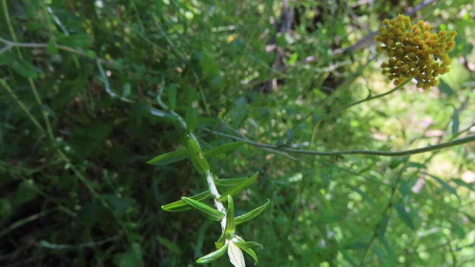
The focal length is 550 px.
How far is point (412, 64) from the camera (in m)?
0.358
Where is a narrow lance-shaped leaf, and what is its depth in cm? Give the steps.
Position in the image: (183, 205)
Endpoints: (163, 210), (210, 193)
Size in the image = √((210 - 163)² + (210 - 193)²) = 50 px
True size ≈ 2.9 cm
Distance from the camera = focal length × true size / size in the image = 550 × 2.9 / 50 = 31.9 cm
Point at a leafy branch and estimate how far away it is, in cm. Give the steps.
Position in the image: (212, 190)
Endpoints: (98, 65), (245, 264)
Size in the image = √((245 - 98)² + (264 - 65)²) = 247 px
True size ≈ 14.1 cm
Distance from the camera = focal length × true size / size in the image = 550 × 14.1 / 247 = 31.4 cm
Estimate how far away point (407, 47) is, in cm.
36.0
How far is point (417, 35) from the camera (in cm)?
36.2
